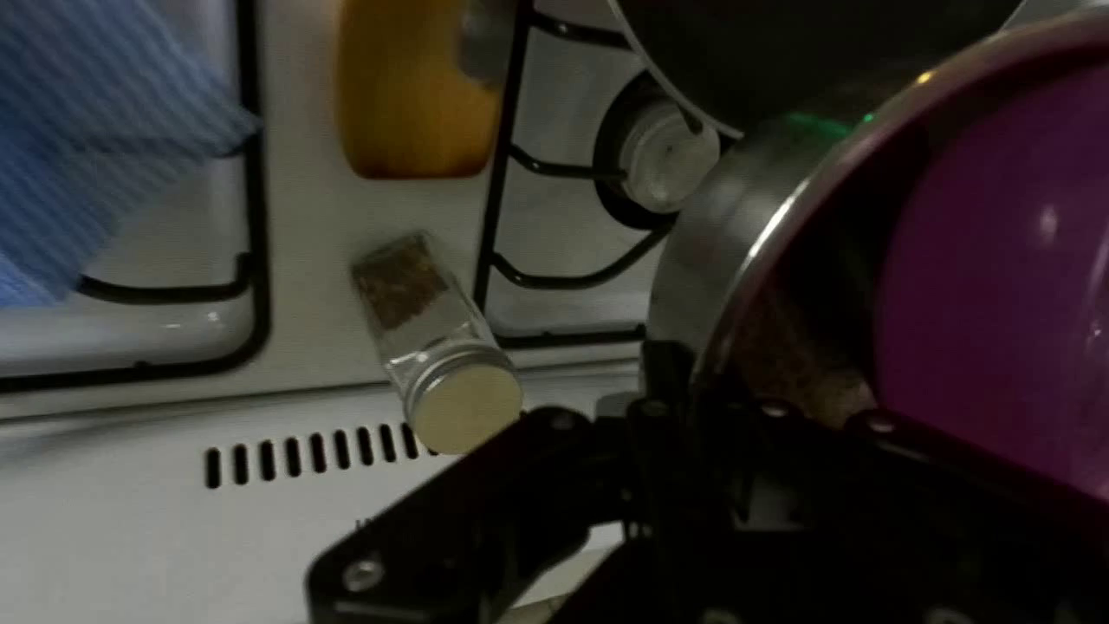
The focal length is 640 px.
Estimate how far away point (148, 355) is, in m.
0.284
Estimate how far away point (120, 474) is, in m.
0.271
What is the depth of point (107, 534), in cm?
25.7
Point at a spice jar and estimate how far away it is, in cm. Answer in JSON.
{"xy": [448, 369], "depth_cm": 22.4}
